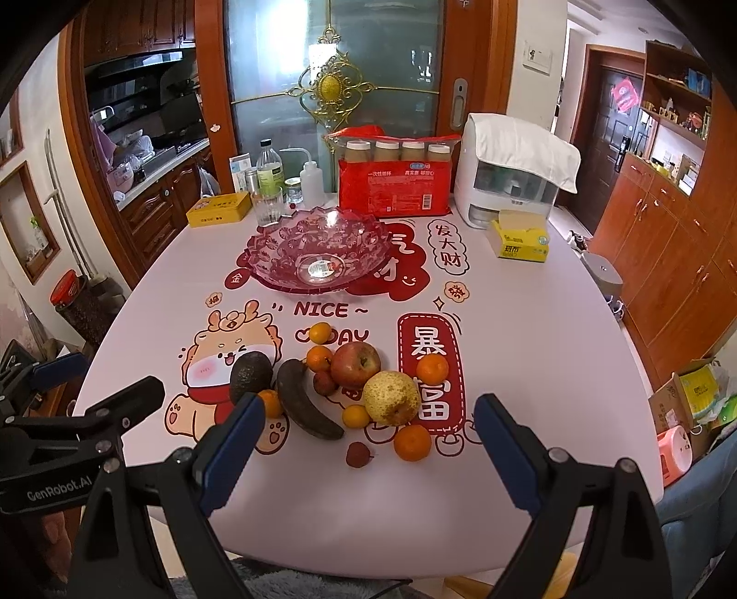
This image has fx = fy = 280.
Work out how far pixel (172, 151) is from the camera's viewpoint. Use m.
1.256 m.
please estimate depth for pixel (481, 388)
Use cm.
38.1 cm.
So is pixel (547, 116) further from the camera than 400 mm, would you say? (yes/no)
Yes.
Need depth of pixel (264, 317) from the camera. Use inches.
18.2 in.
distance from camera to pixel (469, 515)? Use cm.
26.3 cm.
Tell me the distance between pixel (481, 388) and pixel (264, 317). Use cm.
36.8 cm.
